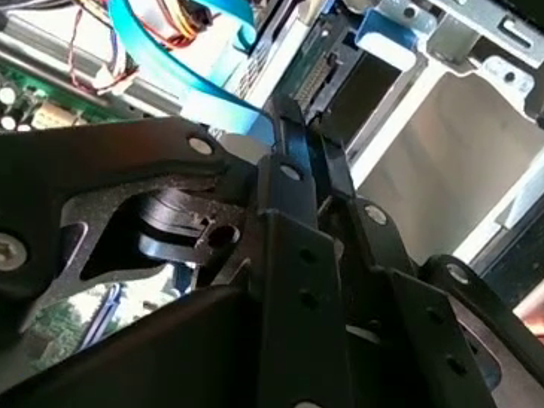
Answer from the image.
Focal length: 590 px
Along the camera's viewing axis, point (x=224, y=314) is 8.6 cm out.
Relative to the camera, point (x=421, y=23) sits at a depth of 15.8 cm.
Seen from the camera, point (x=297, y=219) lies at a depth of 11.0 cm.
